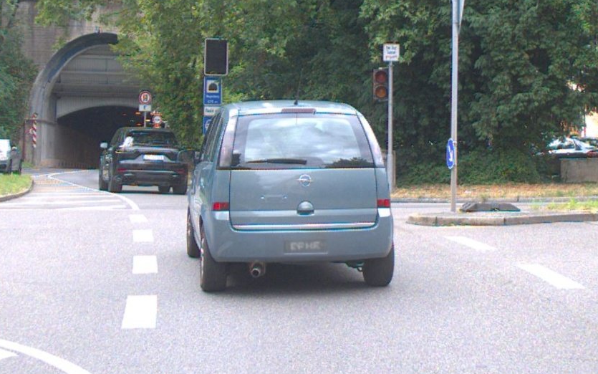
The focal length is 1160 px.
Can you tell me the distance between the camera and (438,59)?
96.3ft

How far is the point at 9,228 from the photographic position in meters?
16.0

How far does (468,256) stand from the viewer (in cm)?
1230

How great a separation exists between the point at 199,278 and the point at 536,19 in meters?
18.2

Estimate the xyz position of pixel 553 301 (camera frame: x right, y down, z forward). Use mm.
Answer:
(2050, 877, 9351)

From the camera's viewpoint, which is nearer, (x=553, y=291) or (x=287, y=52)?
(x=553, y=291)

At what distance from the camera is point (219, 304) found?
9412 mm

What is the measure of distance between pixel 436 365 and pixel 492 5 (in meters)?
21.8

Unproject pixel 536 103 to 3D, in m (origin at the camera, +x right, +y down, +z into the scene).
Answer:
(5.70, -1.90, 27.55)

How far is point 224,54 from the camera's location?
38.6 m

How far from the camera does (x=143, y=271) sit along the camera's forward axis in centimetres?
1149

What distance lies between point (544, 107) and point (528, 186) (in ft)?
6.36

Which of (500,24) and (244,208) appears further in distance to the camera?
(500,24)

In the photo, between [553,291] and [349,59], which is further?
[349,59]

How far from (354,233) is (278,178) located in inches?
28.9

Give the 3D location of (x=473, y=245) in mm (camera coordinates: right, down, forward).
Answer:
(2025, 640, 13461)

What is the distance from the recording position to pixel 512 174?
30.0 meters

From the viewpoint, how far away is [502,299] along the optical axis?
9.58 m

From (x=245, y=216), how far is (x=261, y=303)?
29.1 inches

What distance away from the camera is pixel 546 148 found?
34.3 m

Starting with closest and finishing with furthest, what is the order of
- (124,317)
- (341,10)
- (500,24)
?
(124,317)
(500,24)
(341,10)

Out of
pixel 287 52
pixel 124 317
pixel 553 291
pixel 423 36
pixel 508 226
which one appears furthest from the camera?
pixel 287 52

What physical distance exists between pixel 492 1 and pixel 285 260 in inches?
789
